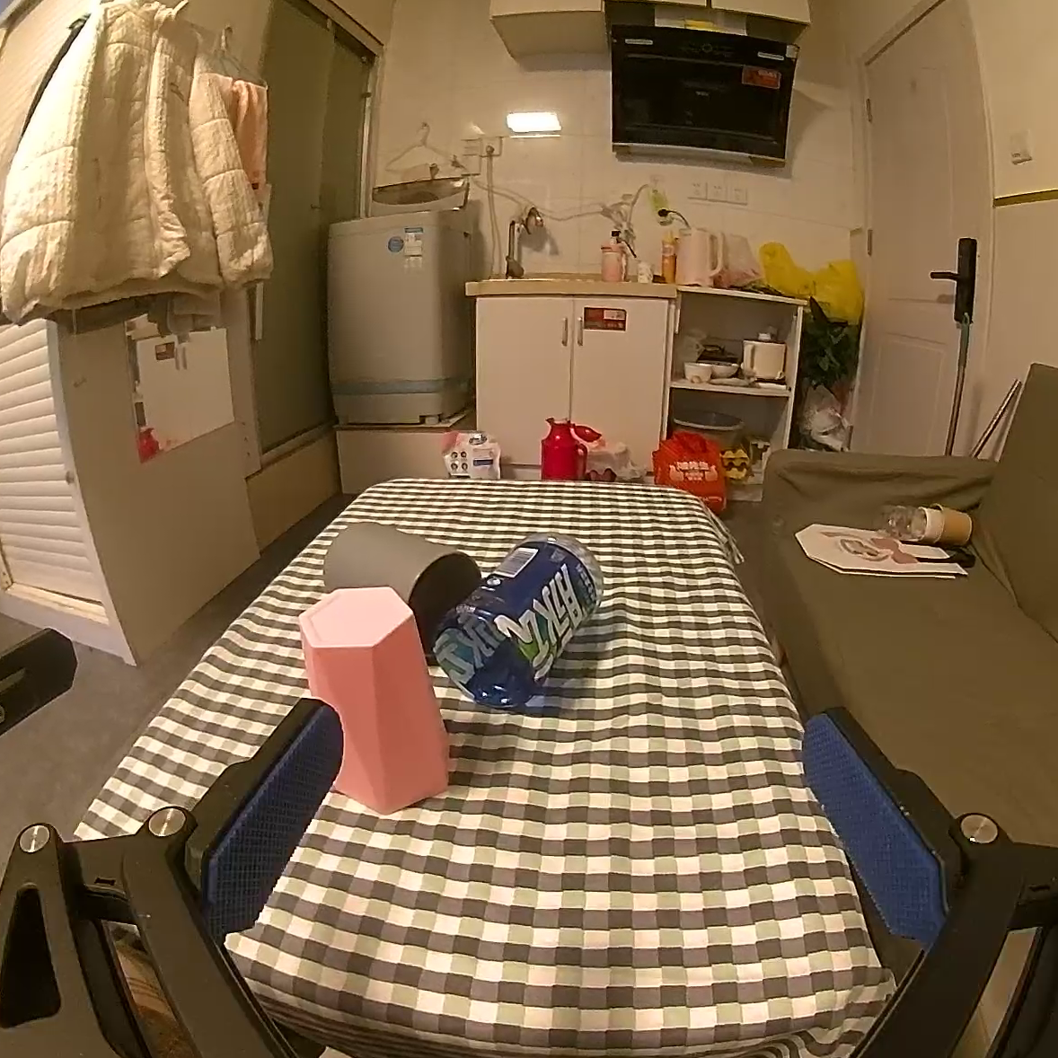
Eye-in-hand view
Q1. Would taping a card over the left half of the image leave the pink block at 358,638 mostly uncovered?
A1. no

Q2. If the bottle at 503,638 were used as a stand-in for the size of the washing machine at 403,264, would that underestimate or overestimate the size of the washing machine at 403,264?
A2. underestimate

Q3. If a gripper carried one of them right in front of its camera, which would leave more of the scene visible, the bottle at 503,638 or the washing machine at 403,264?
A3. the bottle

